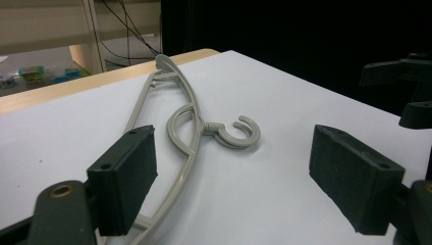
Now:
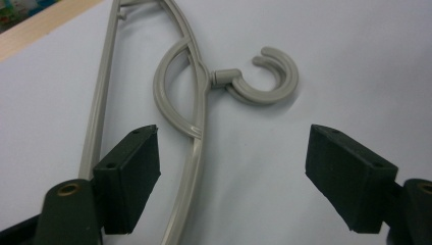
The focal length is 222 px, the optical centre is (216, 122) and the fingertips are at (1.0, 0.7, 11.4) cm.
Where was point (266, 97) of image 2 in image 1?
[239, 141]
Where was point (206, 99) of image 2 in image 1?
[200, 137]
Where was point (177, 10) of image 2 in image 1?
[190, 88]
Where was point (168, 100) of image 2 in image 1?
[175, 133]
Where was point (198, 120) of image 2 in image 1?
[193, 146]
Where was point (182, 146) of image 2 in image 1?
[179, 163]
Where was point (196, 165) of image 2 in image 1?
[187, 170]
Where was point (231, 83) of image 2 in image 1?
[217, 131]
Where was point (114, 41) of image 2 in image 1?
[145, 97]
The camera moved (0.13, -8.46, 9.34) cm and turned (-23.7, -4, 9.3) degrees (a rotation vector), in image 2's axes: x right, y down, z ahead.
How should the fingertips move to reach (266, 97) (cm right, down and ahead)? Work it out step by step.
In image 1: (239, 141)
Lens distortion: small
With the camera's turn undone = (239, 141) rotated by (23.7, 4, -9.3) degrees = (252, 41)
Disparity in y = 41 - 97 = -56 px
Pixels from centre = 41 - 122 = -81 px
Depth = (focal length * move down - pixels from centre * move ahead) / disparity = (222 * (-8.46) - (-81) * 9.34) / (-56) = (-1878.12 - (-756.54)) / (-56) = -1121.58 / (-56) = 20.0 cm
Right of the camera = (x - centre x) * depth / focal length = (266 - 216) * 20.0 / 222 = 4.5 cm
Down from the camera = (y - centre y) * depth / focal length = (97 - 122) * 20.0 / 222 = -2.3 cm
Offset = (right, down, depth) - fingertips = (4.5, -2.3, 20.0) - (1.0, 0.7, 11.4) = (3.5, -3.0, 8.6) cm
Between the fingers? no
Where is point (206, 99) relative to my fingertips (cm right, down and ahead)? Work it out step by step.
In image 1: (200, 137)
Lens distortion: small
With the camera's turn undone = (200, 137) rotated by (23.7, 4, -9.3) degrees = (210, 44)
Disparity in y = 44 - 99 = -55 px
Pixels from centre = 44 - 122 = -78 px
Depth = (focal length * move down - pixels from centre * move ahead) / disparity = (222 * (-8.46) - (-78) * 9.34) / (-55) = (-1878.12 - (-728.52)) / (-55) = -1149.6 / (-55) = 20.9 cm
Right of the camera = (x - centre x) * depth / focal length = (206 - 216) * 20.9 / 222 = -0.9 cm
Down from the camera = (y - centre y) * depth / focal length = (99 - 122) * 20.9 / 222 = -2.2 cm
Offset = (right, down, depth) - fingertips = (-0.9, -2.2, 20.9) - (1.0, 0.7, 11.4) = (-1.9, -2.9, 9.5) cm
Between the fingers? no
